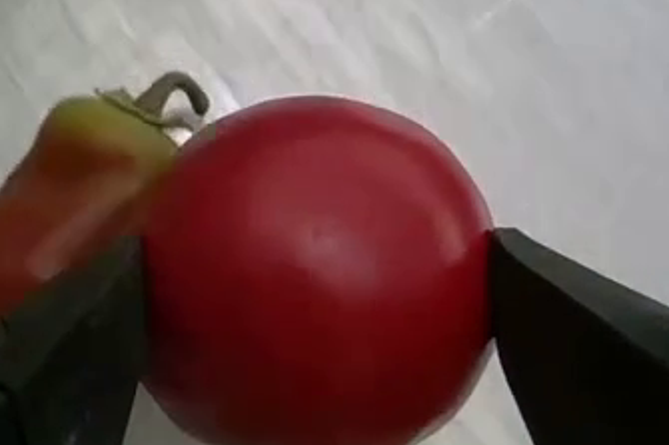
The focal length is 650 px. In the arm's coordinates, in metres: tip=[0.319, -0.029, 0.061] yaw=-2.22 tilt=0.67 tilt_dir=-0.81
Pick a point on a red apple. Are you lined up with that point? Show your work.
Red apple: at (312, 278)
Going straight down, the gripper lands at: (320, 261)
Offset right in the image ≈ -0.005 m
Offset up in the image ≈ -0.005 m
Image right, in the arm's axes = (cos(yaw), sin(yaw)) = (cos(-2.22), sin(-2.22)) = (-0.605, -0.797)
Image up, in the arm's axes = (-sin(yaw), cos(yaw)) = (0.797, -0.605)
Move = offset right × image right + offset up × image up = -0.005 × (-0.605, -0.797) + (-0.005) × (0.797, -0.605) = (-0.001, 0.007) m
New position = tip + move = (0.319, -0.029) + (-0.001, 0.007) = (0.318, -0.022) m
Length of the move = √((-0.001)² + 0.007²) = 0.007 m
Lined up (within 0.02 m)? 0.007 < 0.02, so yes
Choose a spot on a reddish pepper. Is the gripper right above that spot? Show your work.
Reddish pepper: at (18, 238)
Going straight down, the gripper lands at: (320, 261)
Offset right in the image ≈ -0.056 m
Offset up in the image ≈ 0.008 m
Image right, in the arm's axes = (cos(yaw), sin(yaw)) = (cos(-2.22), sin(-2.22)) = (-0.605, -0.797)
Image up, in the arm's axes = (-sin(yaw), cos(yaw)) = (0.797, -0.605)
Move = offset right × image right + offset up × image up = -0.056 × (-0.605, -0.797) + 0.008 × (0.797, -0.605) = (0.040, 0.040) m
New position = tip + move = (0.319, -0.029) + (0.040, 0.040) = (0.359, 0.011) m
Length of the move = √(0.040² + 0.040²) = 0.057 m
Lined up (within 0.02 m)? 0.057 ≥ 0.02, so no
